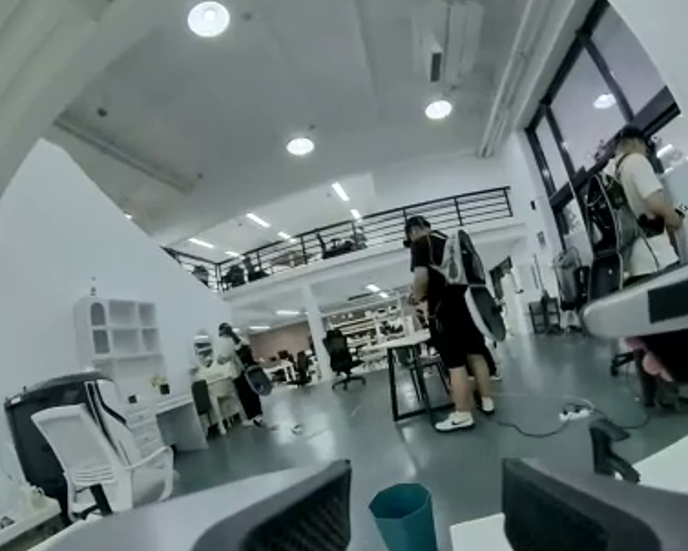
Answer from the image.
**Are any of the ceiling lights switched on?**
Yes, several are lit.

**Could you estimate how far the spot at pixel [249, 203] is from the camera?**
868 centimeters

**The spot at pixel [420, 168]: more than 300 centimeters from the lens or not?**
Yes

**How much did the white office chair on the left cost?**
I can't tell its price from a photo.

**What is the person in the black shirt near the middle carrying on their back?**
A grey and black backpack.

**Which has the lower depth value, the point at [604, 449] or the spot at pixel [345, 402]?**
The point at [604, 449]

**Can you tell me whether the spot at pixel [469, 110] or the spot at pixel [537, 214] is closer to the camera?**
The spot at pixel [537, 214]

